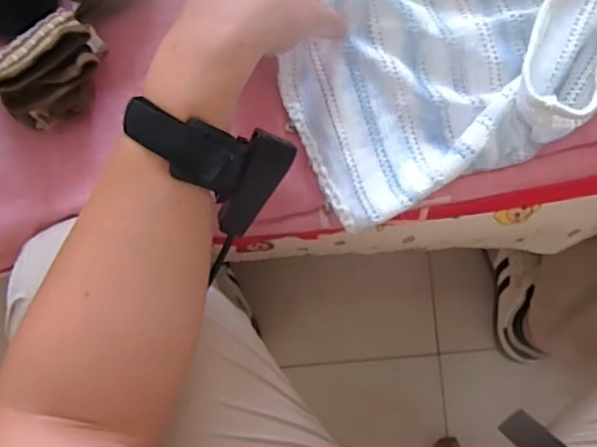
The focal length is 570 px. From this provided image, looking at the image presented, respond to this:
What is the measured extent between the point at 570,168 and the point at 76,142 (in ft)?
1.31

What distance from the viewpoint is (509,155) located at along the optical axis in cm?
43.3

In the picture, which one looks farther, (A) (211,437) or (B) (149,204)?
(A) (211,437)

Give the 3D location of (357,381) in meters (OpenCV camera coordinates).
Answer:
(0.096, 0.254, 0.947)

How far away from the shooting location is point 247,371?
0.45 meters

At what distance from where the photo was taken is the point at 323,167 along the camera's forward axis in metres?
0.43

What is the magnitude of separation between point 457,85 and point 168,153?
25.0cm

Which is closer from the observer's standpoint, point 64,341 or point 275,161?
point 64,341

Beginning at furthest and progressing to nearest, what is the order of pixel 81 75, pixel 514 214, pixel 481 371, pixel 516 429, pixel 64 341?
pixel 481 371, pixel 516 429, pixel 514 214, pixel 81 75, pixel 64 341

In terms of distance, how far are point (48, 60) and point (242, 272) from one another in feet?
1.76

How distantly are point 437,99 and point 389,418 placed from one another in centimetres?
65.6

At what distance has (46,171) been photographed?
45.4 cm

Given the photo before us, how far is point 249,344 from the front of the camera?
1.511 ft

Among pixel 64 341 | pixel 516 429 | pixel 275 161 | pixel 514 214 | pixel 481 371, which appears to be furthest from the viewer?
pixel 481 371

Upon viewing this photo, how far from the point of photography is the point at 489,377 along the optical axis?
37.39 inches

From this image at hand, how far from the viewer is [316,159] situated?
0.43 m

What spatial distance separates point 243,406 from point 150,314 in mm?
147

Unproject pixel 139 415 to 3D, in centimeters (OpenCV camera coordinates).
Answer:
(-8.9, 10.6, 32.9)

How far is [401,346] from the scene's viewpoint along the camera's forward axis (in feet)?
3.11

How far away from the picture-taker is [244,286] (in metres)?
0.89

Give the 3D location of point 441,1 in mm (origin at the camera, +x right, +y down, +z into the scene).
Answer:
(116, -181, 448)

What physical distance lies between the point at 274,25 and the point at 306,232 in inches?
7.49

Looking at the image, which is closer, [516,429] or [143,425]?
[143,425]
